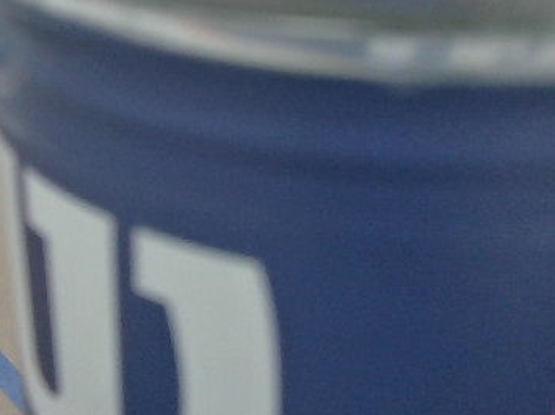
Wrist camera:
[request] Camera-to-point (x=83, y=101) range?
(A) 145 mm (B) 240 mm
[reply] A
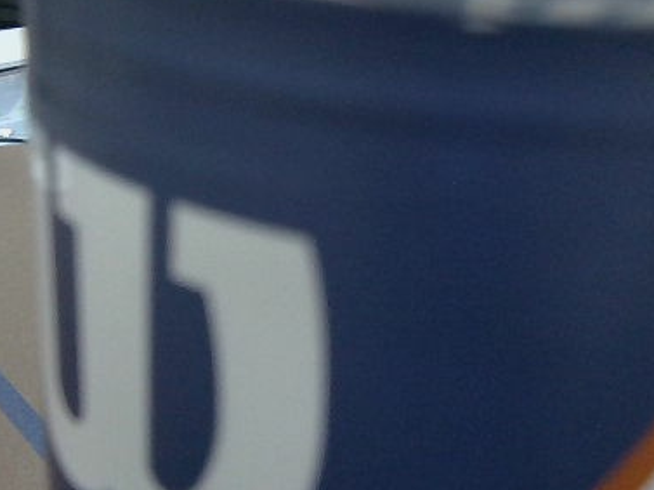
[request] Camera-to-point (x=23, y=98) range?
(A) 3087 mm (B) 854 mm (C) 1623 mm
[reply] B
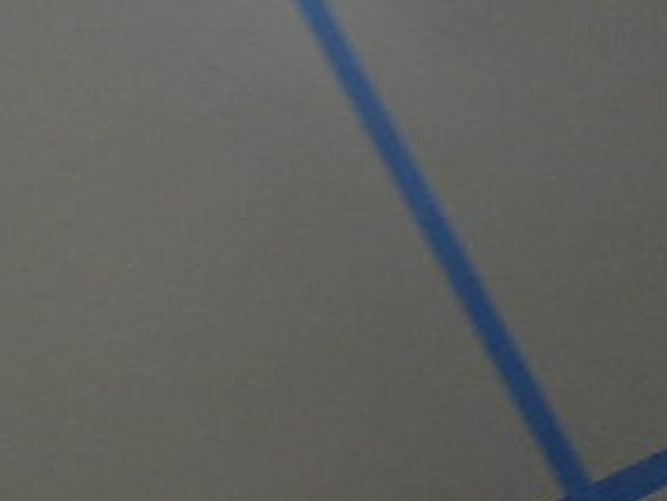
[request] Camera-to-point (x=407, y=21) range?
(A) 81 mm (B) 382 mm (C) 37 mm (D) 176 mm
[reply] B
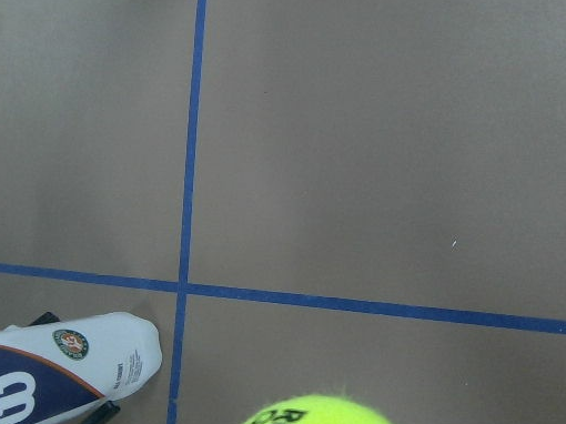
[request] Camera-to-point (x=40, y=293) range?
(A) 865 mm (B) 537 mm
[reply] B
